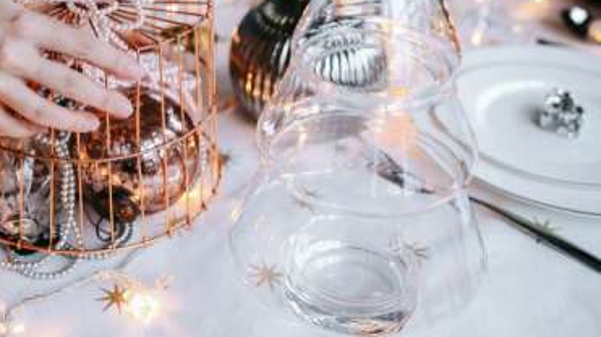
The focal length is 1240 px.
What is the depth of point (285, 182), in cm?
107.6
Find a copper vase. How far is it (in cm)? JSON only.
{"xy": [276, 25], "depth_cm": 112.1}
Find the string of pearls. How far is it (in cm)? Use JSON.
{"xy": [63, 230], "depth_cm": 101.1}
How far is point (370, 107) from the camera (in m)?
1.09
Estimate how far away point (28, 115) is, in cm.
95.3
